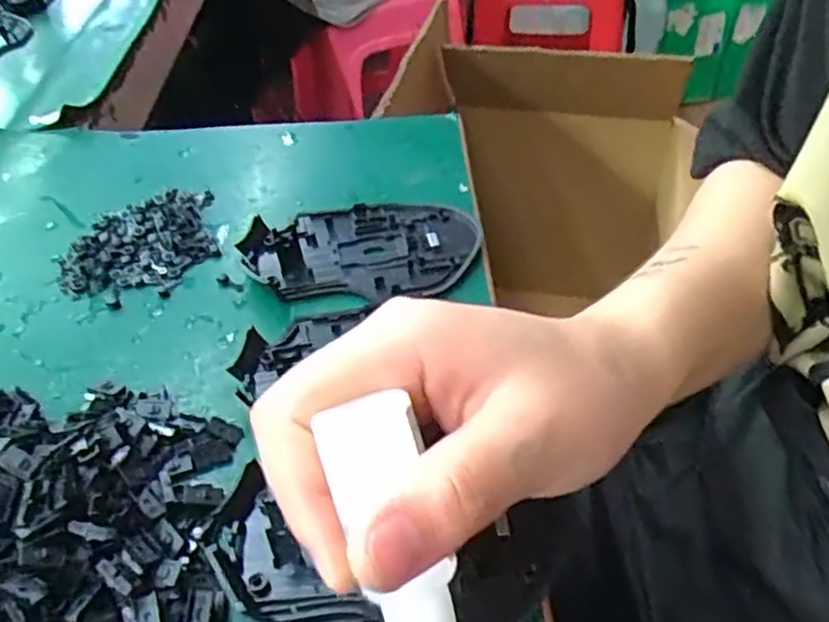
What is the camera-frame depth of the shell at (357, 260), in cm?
34.8
